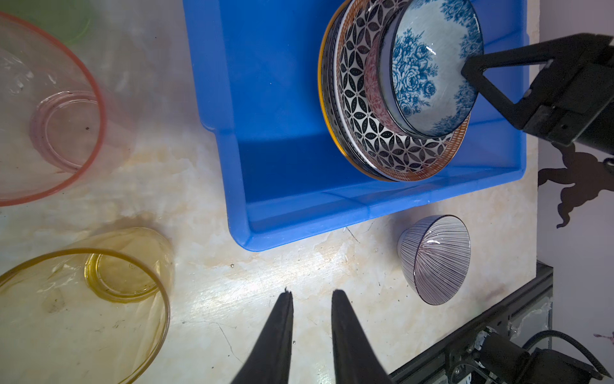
fingertip distance (the pink bowl seen at (372, 83)) (inches):
7.2
